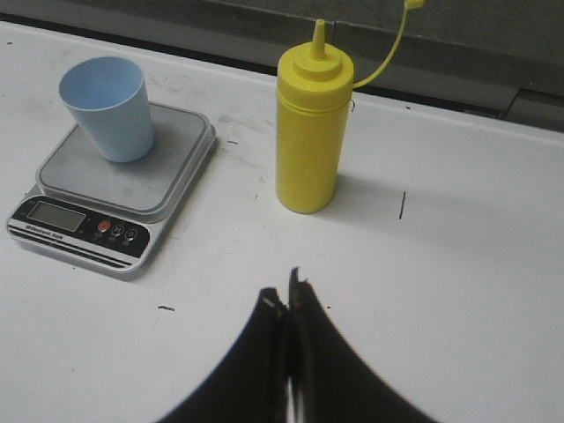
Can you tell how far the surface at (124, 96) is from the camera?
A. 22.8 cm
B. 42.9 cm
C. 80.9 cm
B
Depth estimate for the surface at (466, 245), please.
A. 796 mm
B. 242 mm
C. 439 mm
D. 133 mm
C
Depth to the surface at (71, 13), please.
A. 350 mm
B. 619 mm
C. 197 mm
B
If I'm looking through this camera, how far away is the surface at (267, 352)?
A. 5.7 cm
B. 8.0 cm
B
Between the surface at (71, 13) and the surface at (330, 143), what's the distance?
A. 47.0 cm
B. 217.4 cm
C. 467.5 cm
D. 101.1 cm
A
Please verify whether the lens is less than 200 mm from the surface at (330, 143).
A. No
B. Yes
A
